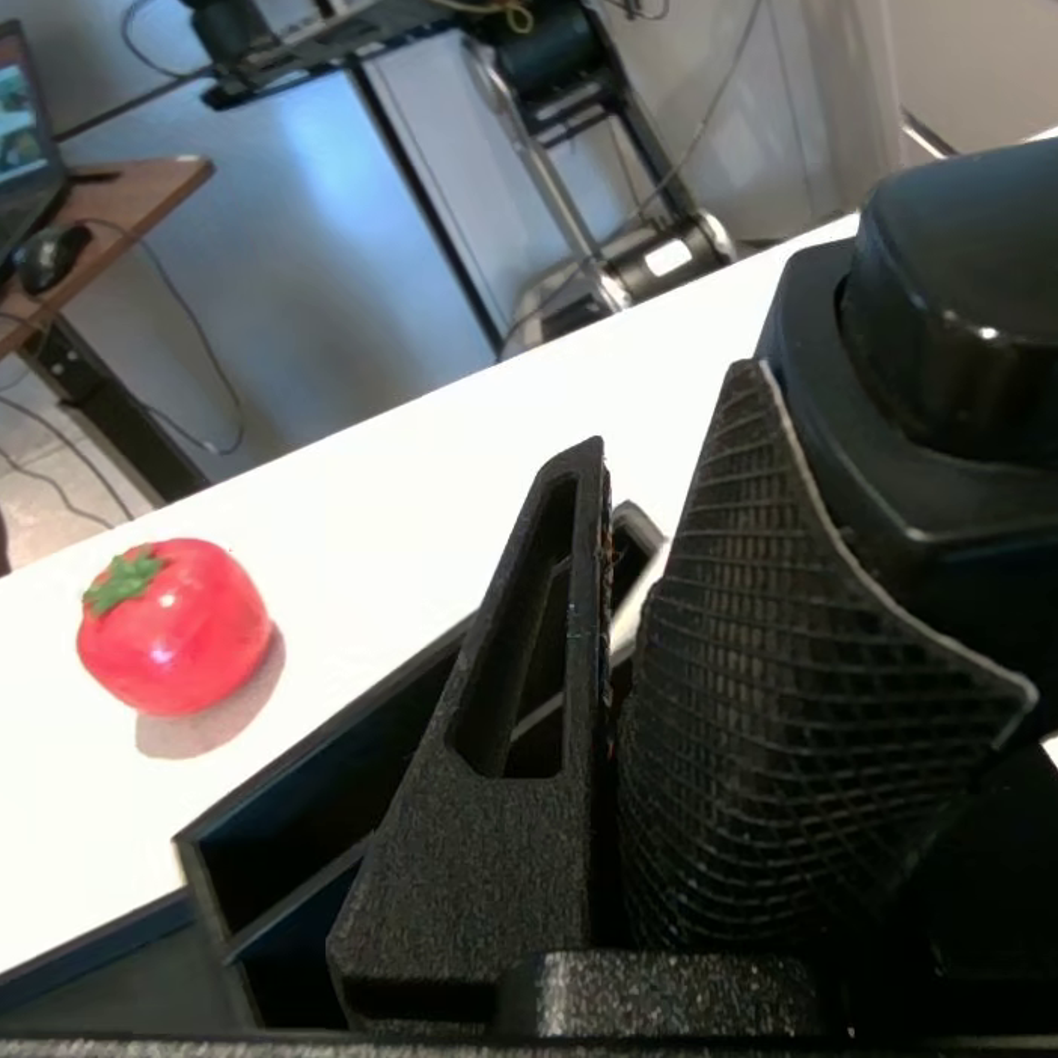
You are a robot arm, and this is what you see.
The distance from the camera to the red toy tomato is 15.7 in.
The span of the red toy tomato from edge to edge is 2.9 in.
